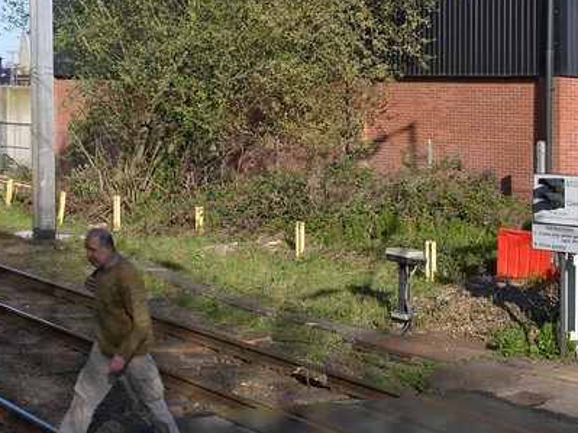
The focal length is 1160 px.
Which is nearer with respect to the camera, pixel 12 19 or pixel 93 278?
pixel 93 278

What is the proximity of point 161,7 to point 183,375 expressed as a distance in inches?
614

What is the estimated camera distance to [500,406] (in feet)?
35.6

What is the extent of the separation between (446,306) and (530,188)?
9.19 m

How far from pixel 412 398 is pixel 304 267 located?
8.35m

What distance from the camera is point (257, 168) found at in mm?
28674

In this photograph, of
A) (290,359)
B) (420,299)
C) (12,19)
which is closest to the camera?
(290,359)

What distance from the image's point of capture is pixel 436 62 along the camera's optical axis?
26329mm

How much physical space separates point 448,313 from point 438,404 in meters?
4.55

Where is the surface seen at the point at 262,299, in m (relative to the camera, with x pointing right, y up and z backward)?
(-0.38, -1.21, -16.93)

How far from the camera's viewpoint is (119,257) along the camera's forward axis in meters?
8.48

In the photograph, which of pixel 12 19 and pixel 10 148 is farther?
pixel 10 148

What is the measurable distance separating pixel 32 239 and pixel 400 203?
7249 millimetres

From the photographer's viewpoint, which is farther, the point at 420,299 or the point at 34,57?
the point at 34,57

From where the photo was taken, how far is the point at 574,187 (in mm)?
13150

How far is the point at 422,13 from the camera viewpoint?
26.7 metres

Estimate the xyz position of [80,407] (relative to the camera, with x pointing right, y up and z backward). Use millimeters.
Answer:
(-1519, -1392, -8352)

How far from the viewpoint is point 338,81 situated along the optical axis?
26.4 metres

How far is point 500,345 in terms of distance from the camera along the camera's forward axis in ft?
45.3

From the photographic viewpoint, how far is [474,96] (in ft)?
83.4

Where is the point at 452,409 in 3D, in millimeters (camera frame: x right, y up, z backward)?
(1501, -1767, -10583)

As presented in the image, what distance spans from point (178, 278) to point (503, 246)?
5167mm

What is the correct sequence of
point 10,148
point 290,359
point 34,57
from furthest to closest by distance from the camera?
point 10,148 → point 34,57 → point 290,359
